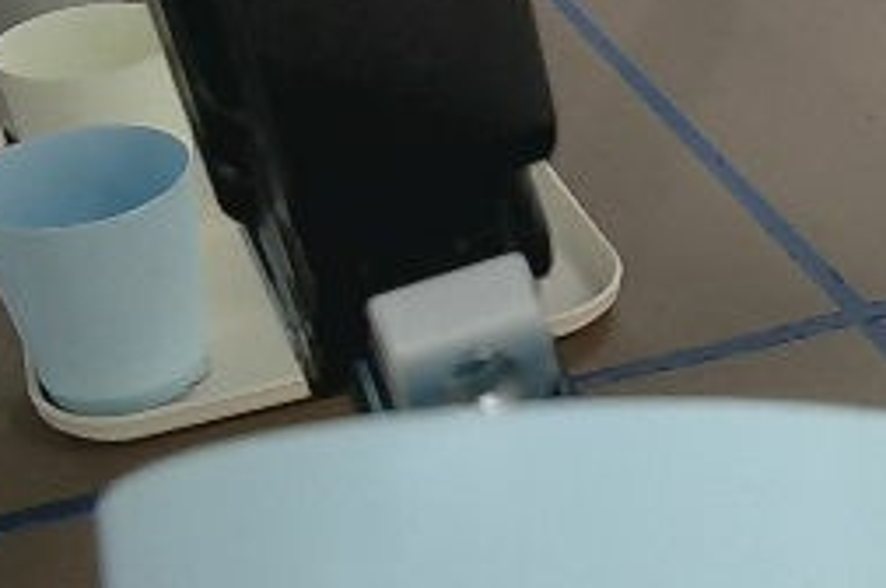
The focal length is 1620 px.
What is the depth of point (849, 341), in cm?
58.0
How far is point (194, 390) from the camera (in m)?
0.580
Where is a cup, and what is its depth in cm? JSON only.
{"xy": [131, 295], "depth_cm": 53.8}
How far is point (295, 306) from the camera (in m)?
0.208
